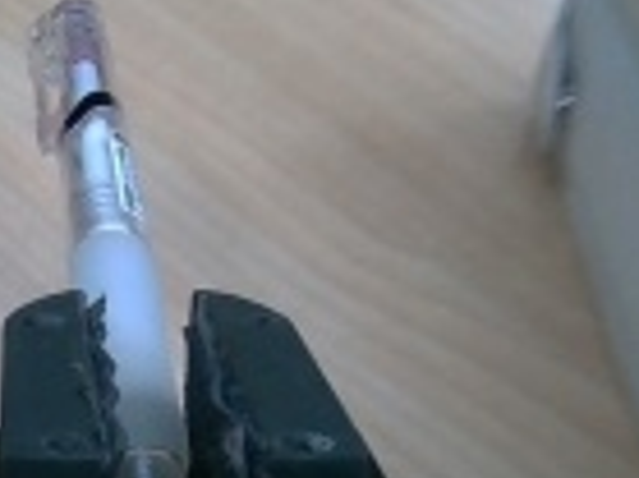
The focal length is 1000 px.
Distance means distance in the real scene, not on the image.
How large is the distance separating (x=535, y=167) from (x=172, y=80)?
0.303 feet

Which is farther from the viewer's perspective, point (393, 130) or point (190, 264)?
point (393, 130)

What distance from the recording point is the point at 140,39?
280mm

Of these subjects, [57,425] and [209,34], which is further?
[209,34]

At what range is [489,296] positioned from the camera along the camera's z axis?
0.23 m

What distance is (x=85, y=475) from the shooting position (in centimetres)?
7.5

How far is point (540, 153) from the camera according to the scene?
0.27 meters

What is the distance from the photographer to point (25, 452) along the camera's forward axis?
74mm

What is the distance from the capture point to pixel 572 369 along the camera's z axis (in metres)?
0.22

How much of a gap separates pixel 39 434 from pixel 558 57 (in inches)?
7.54

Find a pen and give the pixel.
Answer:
(108, 199)

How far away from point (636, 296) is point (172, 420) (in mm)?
134

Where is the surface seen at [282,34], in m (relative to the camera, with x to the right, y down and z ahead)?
(-0.012, -0.057, 0.289)

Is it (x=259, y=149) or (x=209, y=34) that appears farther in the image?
(x=209, y=34)

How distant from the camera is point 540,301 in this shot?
231 mm

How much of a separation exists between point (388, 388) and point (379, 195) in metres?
0.06

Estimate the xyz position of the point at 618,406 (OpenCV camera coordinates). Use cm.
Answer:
(5.6, 3.3, 21.4)

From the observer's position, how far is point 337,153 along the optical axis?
0.841 ft
